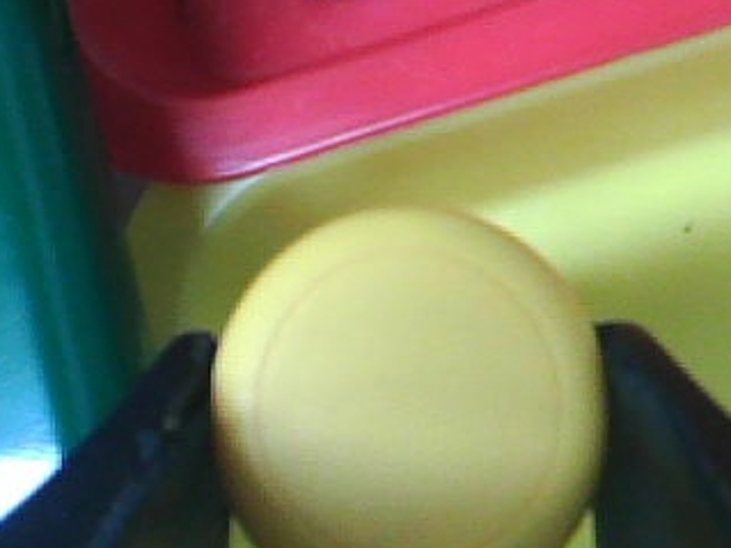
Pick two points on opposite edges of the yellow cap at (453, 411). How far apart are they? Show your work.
Physical size ≈ 3.5 cm
Opposite edges: (216, 411), (603, 411)
Size in the image = 603 − 216 = 387 px
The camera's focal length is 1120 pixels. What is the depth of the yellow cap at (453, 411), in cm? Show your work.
Distance from the camera = focal length × physical size ÷ size in the image = 1120 × 3.5 ÷ 387 = 10.1 cm
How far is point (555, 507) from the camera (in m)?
0.097
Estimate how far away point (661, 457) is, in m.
0.090
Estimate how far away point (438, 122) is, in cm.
18.1
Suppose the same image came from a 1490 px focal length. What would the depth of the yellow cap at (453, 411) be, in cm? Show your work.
Distance from the camera = focal length × physical size ÷ size in the image = 1490 × 3.5 ÷ 387 = 13.5 cm
